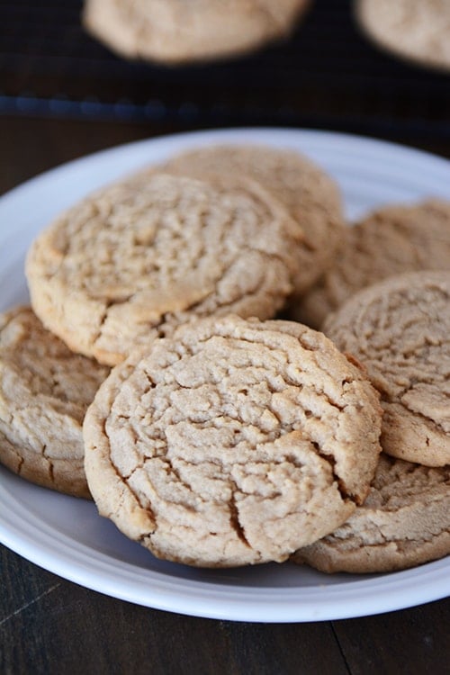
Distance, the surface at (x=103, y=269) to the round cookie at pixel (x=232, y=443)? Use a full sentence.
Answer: The segment joining the surface at (x=103, y=269) and the round cookie at pixel (x=232, y=443) has a length of 8.5 centimeters.
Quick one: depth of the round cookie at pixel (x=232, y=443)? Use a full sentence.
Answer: The scene depth at the round cookie at pixel (x=232, y=443) is 31.8 centimeters.
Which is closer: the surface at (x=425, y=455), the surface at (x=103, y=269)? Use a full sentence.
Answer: The nearer to the camera, of the surface at (x=425, y=455) and the surface at (x=103, y=269), is the surface at (x=425, y=455).
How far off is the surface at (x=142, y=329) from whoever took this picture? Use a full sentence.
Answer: The scene depth at the surface at (x=142, y=329) is 35.9 centimeters.
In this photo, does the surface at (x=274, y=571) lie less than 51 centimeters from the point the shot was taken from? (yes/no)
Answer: yes
